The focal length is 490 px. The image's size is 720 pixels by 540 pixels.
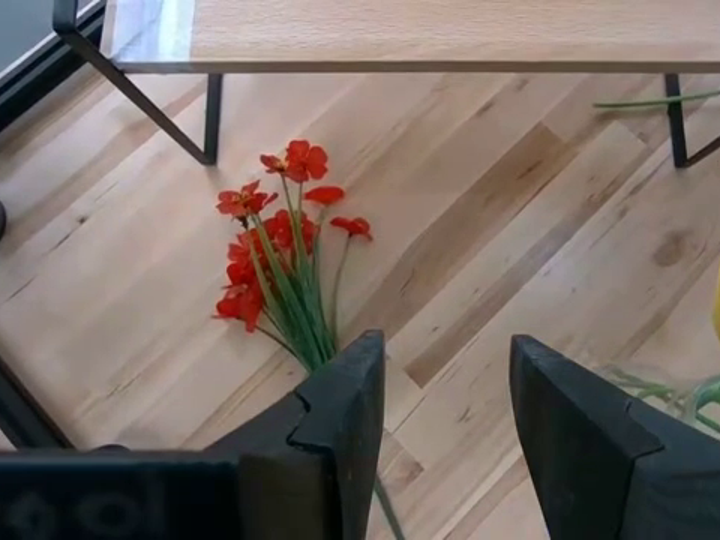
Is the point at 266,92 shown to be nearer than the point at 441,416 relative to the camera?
No

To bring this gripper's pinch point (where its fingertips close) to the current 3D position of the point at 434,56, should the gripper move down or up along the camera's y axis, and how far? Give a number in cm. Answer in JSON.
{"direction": "up", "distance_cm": 13.7}

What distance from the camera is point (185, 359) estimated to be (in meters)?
0.395

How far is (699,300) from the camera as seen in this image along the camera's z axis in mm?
362

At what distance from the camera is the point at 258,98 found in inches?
16.96

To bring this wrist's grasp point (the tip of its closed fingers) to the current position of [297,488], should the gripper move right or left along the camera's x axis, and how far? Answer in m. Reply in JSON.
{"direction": "left", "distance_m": 0.028}

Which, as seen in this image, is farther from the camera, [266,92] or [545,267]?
[266,92]

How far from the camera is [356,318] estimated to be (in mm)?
388

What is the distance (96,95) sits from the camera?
1.457 ft

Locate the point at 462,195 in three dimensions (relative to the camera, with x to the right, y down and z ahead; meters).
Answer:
(0.086, -0.062, 0.397)

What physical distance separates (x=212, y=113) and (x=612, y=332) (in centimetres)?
38.0

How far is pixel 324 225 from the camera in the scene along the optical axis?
0.404 metres

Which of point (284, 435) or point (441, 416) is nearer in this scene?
point (284, 435)

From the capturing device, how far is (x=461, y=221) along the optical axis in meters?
0.393

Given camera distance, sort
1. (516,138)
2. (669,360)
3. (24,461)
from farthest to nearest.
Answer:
(516,138), (669,360), (24,461)

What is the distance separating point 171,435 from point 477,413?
0.771 ft

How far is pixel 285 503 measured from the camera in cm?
4.7

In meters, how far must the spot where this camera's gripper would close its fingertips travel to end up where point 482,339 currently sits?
0.280

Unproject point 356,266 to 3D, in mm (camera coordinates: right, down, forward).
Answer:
(-2, -3, 396)

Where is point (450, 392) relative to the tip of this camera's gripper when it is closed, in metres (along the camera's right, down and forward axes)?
(0.049, 0.075, 0.262)

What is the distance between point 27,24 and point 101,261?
0.748ft

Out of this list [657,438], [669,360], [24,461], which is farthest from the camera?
[669,360]

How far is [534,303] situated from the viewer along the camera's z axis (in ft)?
1.231

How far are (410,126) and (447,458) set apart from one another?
271 millimetres

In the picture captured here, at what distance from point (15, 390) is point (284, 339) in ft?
0.670

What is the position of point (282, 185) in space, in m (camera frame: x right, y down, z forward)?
(-0.054, -0.061, 0.357)

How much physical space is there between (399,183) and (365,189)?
2.9cm
